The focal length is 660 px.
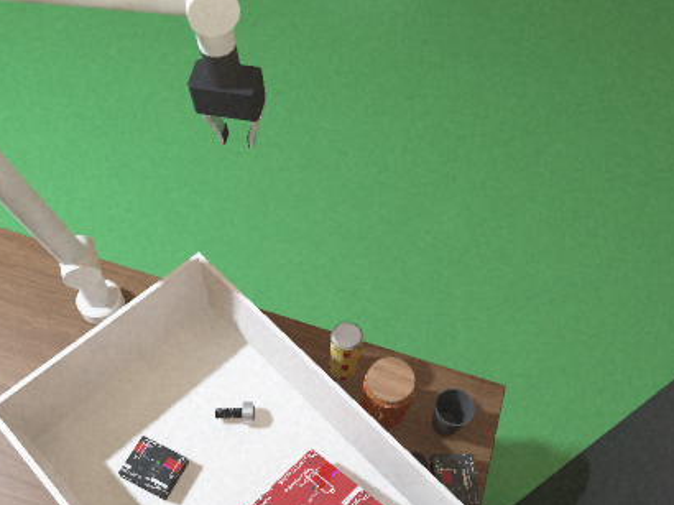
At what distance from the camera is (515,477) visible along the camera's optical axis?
1.90 meters

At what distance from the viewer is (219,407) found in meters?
1.14

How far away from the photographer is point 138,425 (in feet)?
3.67

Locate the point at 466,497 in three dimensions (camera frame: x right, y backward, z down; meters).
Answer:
(0.212, -1.051, 0.401)

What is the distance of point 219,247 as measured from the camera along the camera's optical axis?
2.29 metres

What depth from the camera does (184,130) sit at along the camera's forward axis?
2.58 m

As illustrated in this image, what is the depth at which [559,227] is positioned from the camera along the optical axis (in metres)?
2.41

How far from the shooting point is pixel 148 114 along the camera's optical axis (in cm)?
262.2

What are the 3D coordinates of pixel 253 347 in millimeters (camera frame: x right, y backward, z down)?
(-153, -1202, 175)

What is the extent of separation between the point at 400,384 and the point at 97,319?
571mm

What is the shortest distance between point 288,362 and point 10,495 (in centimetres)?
49.8

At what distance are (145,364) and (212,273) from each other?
229 mm

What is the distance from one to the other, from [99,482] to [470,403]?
629 millimetres

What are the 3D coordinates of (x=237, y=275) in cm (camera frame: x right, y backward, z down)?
(-33.7, -223.6, 7.9)

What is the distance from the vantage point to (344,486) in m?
0.99

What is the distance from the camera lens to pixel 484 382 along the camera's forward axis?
47.08 inches
